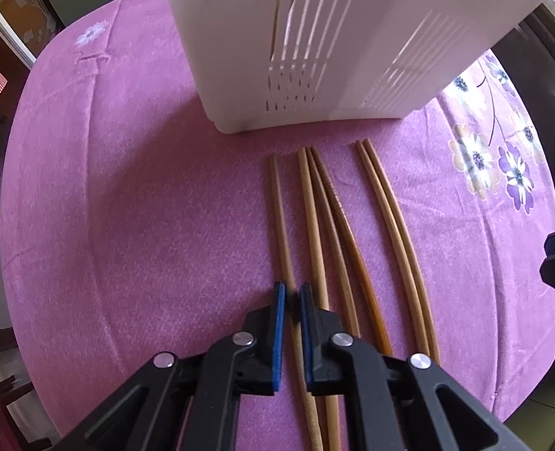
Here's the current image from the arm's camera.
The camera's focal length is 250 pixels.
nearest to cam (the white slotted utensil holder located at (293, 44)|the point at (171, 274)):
The white slotted utensil holder located at (293, 44)
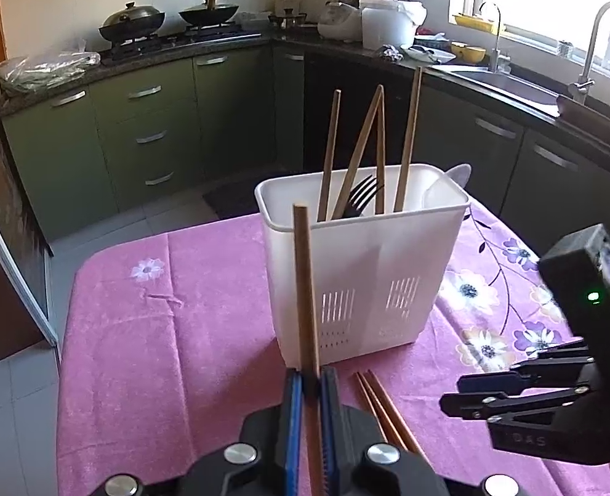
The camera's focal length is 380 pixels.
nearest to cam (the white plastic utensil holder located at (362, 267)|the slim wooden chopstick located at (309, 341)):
The slim wooden chopstick
